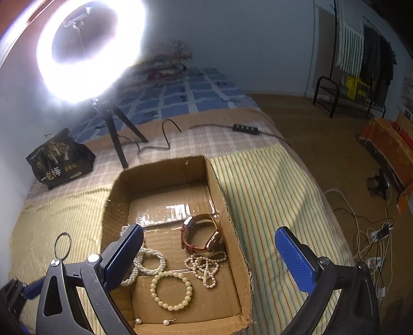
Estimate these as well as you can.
Q: What is the Euclidean distance between pixel (228, 211) and the watch @ (204, 237)?
(1) 70 millimetres
(2) 119 millimetres
A: 1
Q: depth check: the switch @ (245, 128) beyond the box @ (232, 231)?
(1) Yes
(2) No
A: 1
Q: Camera-to-pixel (174, 269) range?
(1) 405 millimetres
(2) 100 millimetres
(3) 202 millimetres
A: 3
Q: Guess how far pixel (312, 204) is from the lens.
(1) 429 millimetres
(2) 251 millimetres
A: 2
Q: Depth of the watch @ (204, 237) from the viewer?
(1) 811 millimetres
(2) 436 millimetres
(3) 126 millimetres
(4) 234 millimetres
A: 4
Q: Camera-to-pixel (216, 219) range?
(1) 249 millimetres
(2) 537 millimetres
A: 1
Q: Depth of pixel (154, 130) from the viewer?
(1) 726 millimetres
(2) 469 millimetres
A: 2
